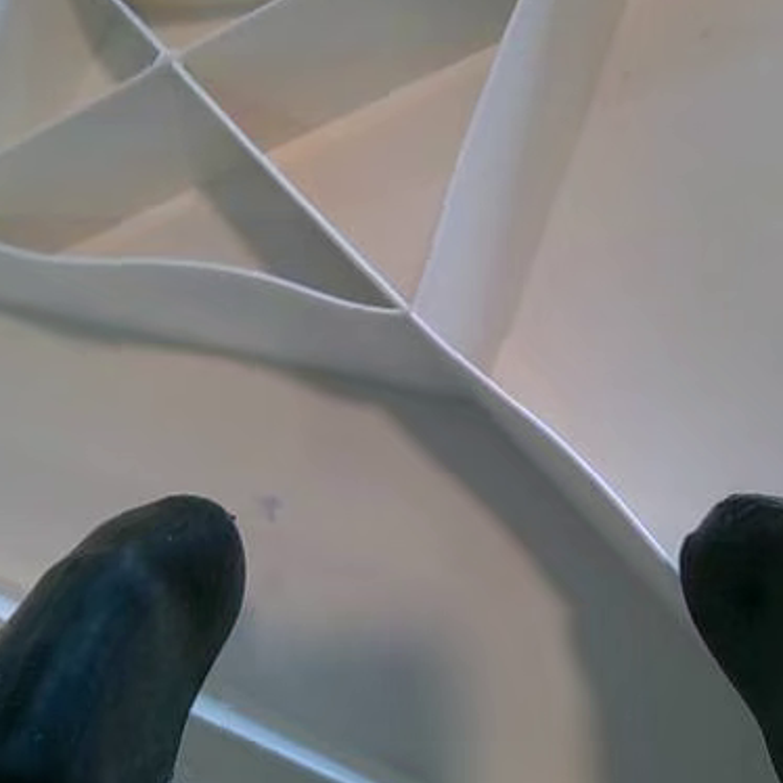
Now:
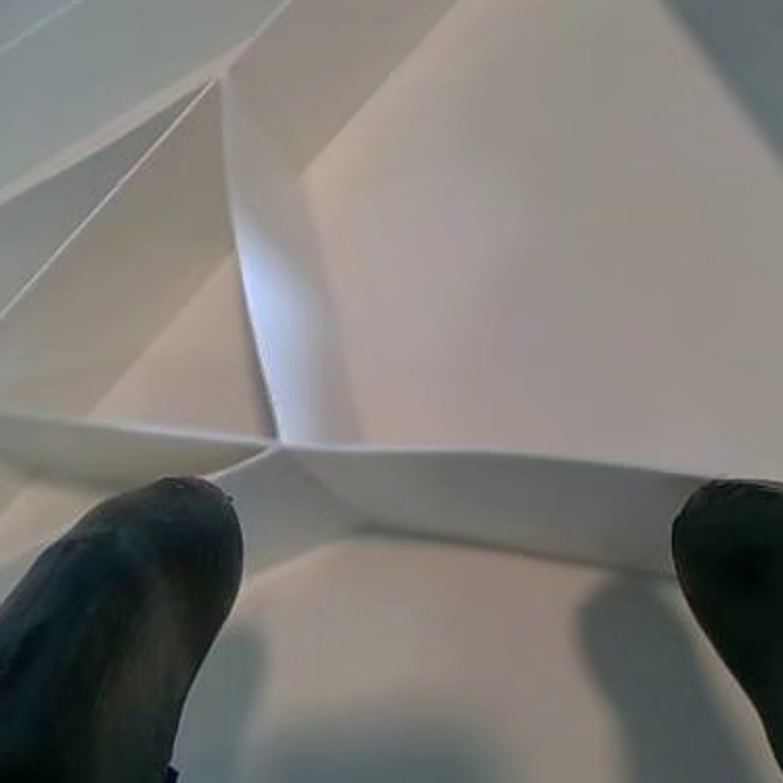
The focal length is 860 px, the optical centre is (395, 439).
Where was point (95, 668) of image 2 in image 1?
on the gripper
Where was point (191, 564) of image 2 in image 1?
on the gripper
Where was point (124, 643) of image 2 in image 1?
on the gripper
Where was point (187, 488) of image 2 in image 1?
on the gripper
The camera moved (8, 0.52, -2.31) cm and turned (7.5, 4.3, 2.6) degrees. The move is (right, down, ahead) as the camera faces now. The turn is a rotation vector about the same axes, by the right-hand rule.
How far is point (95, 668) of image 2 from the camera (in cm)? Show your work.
Same point in image 1: it moves with the camera, so can't triangulate
Depth by eye ≈ 6.6 cm
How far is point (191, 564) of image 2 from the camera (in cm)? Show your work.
Same point in image 1: it moves with the camera, so can't triangulate
Depth by eye ≈ 8.7 cm
